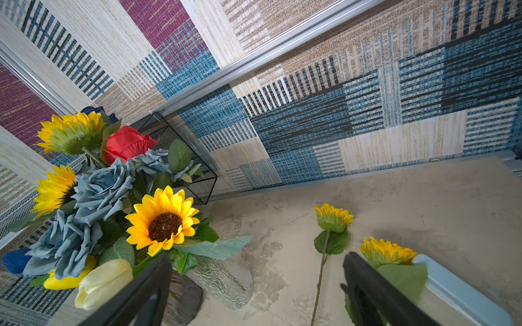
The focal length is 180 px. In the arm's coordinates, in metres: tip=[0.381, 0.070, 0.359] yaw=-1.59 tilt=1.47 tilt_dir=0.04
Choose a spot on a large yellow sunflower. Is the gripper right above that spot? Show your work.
Large yellow sunflower: pixel (162, 220)
Where the gripper would land: below the picture
Error right in the picture: about -0.141 m
Error up in the picture: about 0.094 m
Picture right, in the arm's axes = (cos(yaw), sin(yaw)) = (cos(-1.59), sin(-1.59)) = (-0.019, -1.000)
Picture up, in the arm's axes = (-sin(yaw), cos(yaw)) = (1.000, -0.019)
Move = error right * picture right + error up * picture up = -0.141 * (-0.019, -1.000) + 0.094 * (1.000, -0.019) = (0.097, 0.139) m
Target = tip + move = (0.381, 0.070) + (0.097, 0.139) = (0.478, 0.209) m
Length of the move = sqrt(0.097^2 + 0.139^2) = 0.169 m
Lined up (within 0.02 m)? 0.169 >= 0.02, so no
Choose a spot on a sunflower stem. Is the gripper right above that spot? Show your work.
Sunflower stem: pixel (323, 259)
Where the gripper would land: below the picture
Error right in the picture: about -0.006 m
Error up in the picture: about 0.172 m
Picture right, in the arm's axes = (cos(yaw), sin(yaw)) = (cos(-1.59), sin(-1.59)) = (-0.019, -1.000)
Picture up, in the arm's axes = (-sin(yaw), cos(yaw)) = (1.000, -0.019)
Move = error right * picture right + error up * picture up = -0.006 * (-0.019, -1.000) + 0.172 * (1.000, -0.019) = (0.172, 0.003) m
Target = tip + move = (0.381, 0.070) + (0.172, 0.003) = (0.553, 0.073) m
Length of the move = sqrt(0.172^2 + 0.003^2) = 0.172 m
Lined up (within 0.02 m)? 0.172 >= 0.02, so no
